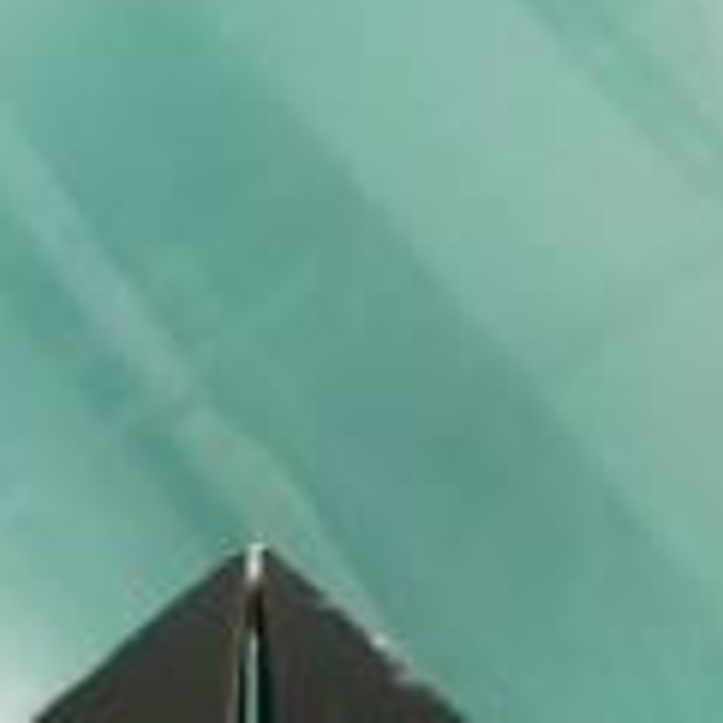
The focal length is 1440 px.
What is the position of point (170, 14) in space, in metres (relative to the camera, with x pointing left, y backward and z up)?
(0.067, -0.502, 0.122)

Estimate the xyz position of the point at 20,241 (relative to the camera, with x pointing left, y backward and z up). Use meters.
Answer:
(0.114, -0.477, 0.040)

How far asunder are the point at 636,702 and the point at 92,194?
243 mm

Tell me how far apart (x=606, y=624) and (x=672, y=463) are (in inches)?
2.24

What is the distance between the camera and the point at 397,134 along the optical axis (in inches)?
19.54

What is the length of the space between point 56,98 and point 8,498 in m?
0.140

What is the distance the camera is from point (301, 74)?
0.499m

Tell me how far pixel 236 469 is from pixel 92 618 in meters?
0.066

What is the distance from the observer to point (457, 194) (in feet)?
1.615

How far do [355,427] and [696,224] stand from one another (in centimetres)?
13.6

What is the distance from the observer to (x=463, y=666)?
45.6 centimetres

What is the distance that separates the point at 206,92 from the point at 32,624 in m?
0.189

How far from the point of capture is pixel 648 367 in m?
0.481

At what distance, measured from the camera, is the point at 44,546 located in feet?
1.490

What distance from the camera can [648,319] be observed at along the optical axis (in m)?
0.485

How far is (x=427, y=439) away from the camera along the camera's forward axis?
1.547ft

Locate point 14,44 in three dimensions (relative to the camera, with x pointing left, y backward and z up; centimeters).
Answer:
(12.1, -49.5, 11.1)

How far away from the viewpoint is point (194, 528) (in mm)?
459
